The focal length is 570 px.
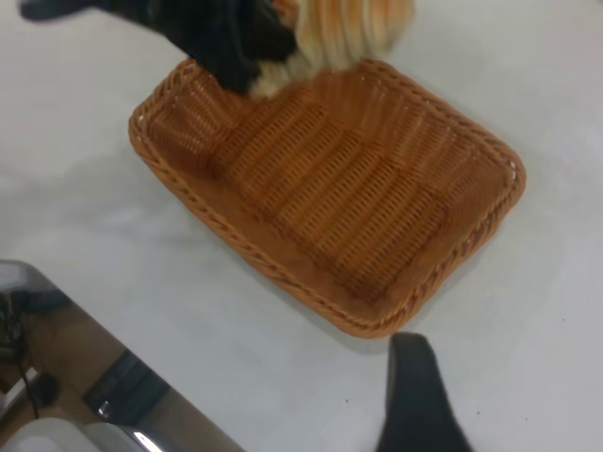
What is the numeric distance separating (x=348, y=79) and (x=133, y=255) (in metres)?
0.265

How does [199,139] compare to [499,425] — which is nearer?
[499,425]

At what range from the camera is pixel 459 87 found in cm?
59.0

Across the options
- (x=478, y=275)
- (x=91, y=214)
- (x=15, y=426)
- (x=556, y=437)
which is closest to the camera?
(x=556, y=437)

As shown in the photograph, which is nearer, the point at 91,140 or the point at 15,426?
the point at 91,140

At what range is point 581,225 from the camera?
1.735 ft

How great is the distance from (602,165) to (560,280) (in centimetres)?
12.4

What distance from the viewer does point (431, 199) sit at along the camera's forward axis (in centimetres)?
53.5

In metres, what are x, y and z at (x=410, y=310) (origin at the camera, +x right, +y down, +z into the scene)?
(0.083, 0.059, 0.420)

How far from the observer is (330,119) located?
1.889 ft

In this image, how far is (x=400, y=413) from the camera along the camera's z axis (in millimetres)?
93

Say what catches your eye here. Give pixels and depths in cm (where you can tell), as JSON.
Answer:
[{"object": "bread", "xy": [353, 23]}, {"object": "basket", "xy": [339, 198], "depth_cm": 54.4}]

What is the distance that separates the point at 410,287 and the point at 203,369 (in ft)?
0.668

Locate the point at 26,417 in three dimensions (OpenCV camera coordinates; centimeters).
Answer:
(-63.6, 44.3, 136.3)

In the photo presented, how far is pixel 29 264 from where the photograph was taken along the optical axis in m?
0.565

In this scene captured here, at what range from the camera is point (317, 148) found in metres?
0.565

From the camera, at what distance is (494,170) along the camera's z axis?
467mm

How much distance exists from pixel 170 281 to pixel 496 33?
421mm
